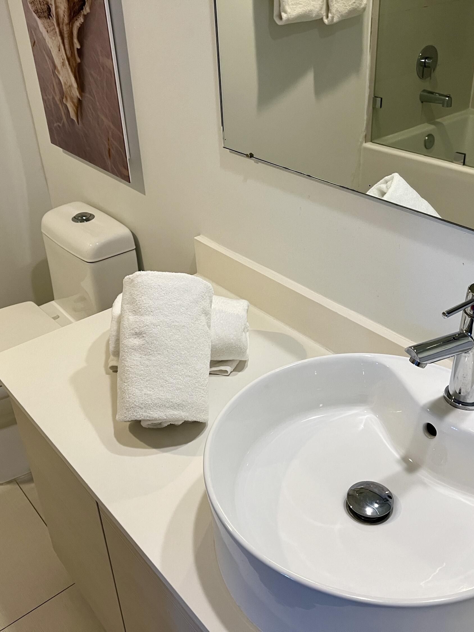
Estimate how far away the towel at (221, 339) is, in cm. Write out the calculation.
Opposite edges: (109, 332), (247, 337)
Physical size ≈ 29.1 cm
Size in the image = sqrt((247 - 109)^2 + (337 - 332)^2) = 138 px
Focal length ≈ 630 px
Depth = focal length * physical size / size in the image = 630 * 29.1 / 138 = 132.8 cm
